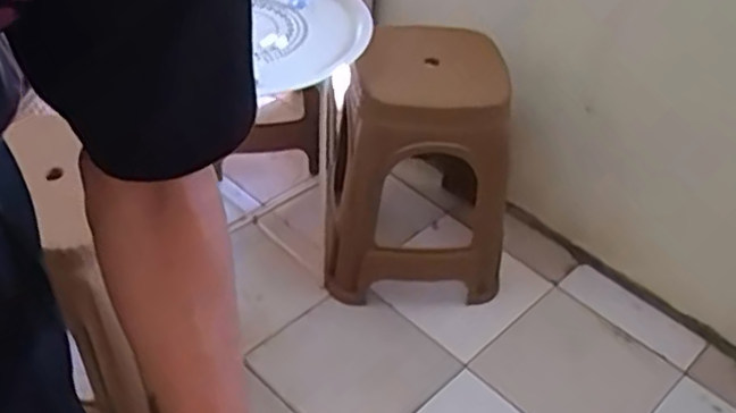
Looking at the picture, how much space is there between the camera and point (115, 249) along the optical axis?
17.66 inches

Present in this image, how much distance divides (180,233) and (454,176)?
52.91 inches

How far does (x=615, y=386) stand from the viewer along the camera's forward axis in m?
1.406

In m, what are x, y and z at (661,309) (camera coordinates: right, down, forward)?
(0.596, 0.209, 1.529)

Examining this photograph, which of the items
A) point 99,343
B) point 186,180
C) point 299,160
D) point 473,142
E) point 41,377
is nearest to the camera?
point 186,180

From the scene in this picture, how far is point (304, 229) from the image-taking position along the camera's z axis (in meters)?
1.600

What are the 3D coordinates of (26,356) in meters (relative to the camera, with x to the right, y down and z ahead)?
(-0.274, 0.121, 0.604)

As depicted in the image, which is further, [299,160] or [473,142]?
[299,160]

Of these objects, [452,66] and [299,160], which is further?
[299,160]

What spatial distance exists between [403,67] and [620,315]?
66.7 centimetres

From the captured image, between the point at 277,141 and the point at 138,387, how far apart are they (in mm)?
784

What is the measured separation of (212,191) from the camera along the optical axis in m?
0.450

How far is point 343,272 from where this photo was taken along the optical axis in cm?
148.2

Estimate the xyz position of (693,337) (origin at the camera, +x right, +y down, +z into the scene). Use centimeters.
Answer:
(63.5, 25.6, 147.0)

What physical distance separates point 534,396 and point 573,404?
0.071m

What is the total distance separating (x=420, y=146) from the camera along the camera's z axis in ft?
4.345

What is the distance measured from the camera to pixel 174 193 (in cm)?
43.4

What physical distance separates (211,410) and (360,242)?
3.137 feet

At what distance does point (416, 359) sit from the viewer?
1.429m

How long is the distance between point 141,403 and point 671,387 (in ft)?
3.113

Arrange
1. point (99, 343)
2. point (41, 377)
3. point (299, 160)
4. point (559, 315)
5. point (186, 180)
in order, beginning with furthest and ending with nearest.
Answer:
point (299, 160) → point (559, 315) → point (99, 343) → point (41, 377) → point (186, 180)

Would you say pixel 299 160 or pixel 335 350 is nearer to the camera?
pixel 335 350

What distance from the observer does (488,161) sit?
1.319 metres
